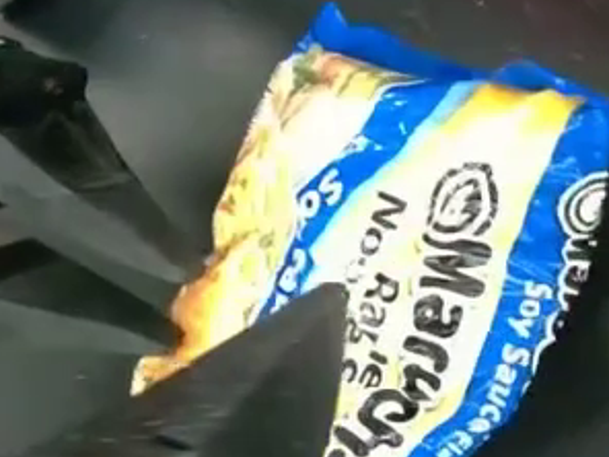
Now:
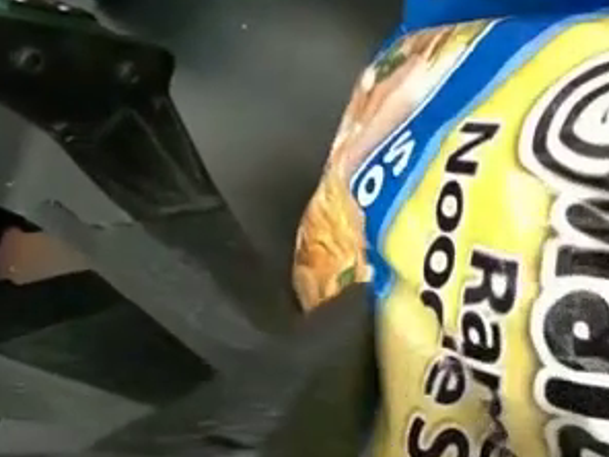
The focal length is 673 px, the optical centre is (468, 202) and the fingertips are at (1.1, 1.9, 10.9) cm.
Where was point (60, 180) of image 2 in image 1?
[13, 168]
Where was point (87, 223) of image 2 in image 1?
[37, 197]
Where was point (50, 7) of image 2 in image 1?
out of view
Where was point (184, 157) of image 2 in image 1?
[101, 145]
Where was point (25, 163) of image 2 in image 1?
out of view
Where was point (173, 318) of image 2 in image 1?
[105, 263]
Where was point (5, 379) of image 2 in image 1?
out of view
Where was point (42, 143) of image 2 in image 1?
out of view
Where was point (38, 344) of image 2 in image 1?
[8, 288]
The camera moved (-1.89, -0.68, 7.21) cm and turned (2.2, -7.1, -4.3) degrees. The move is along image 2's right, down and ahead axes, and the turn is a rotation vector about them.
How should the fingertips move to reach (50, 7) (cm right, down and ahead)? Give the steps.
Same point in image 1: out of view, so can't triangulate
Depth by eye ≈ 12.9 cm
Right of the camera = (x - centre x) × depth / focal length = (50 - 468) × 12.9 / 673 = -8.0 cm
Down from the camera = (y - centre y) × depth / focal length = (7 - 202) × 12.9 / 673 = -3.7 cm
Offset = (right, down, depth) - fingertips = (-8.0, -3.7, 12.9) - (1.1, 1.9, 10.9) = (-9.1, -5.6, 2.0) cm
Between the fingers? no
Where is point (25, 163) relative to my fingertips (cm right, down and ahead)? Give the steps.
Same point in image 1: out of view, so can't triangulate
Depth by eye ≈ 11.6 cm
Right of the camera = (x - centre x) × depth / focal length = (25 - 468) × 11.6 / 673 = -7.6 cm
Down from the camera = (y - centre y) × depth / focal length = (163 - 202) × 11.6 / 673 = -0.7 cm
Offset = (right, down, depth) - fingertips = (-7.6, -0.7, 11.6) - (1.1, 1.9, 10.9) = (-8.7, -2.6, 0.7) cm
Between the fingers? no
